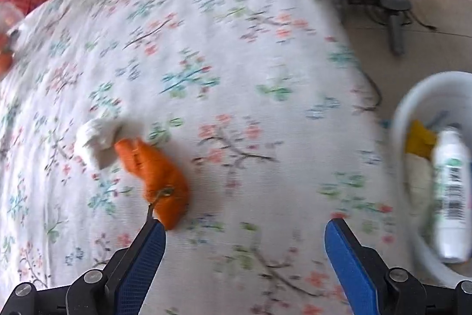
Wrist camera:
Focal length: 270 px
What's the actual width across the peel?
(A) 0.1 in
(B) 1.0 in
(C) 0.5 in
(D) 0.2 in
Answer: (B)
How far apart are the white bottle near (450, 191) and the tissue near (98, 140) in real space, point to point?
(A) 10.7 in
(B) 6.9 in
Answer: (A)
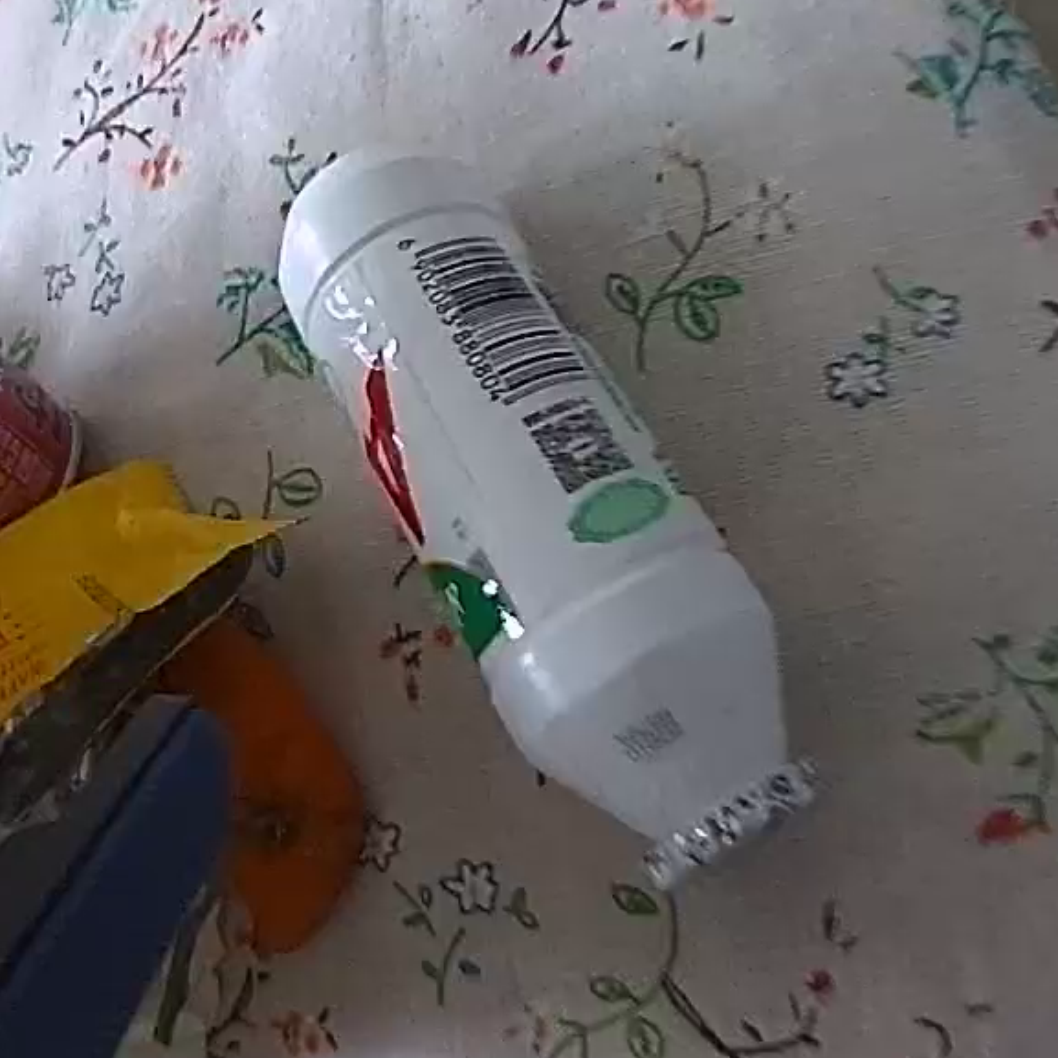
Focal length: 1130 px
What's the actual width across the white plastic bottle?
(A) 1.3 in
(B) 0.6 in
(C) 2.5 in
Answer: (A)
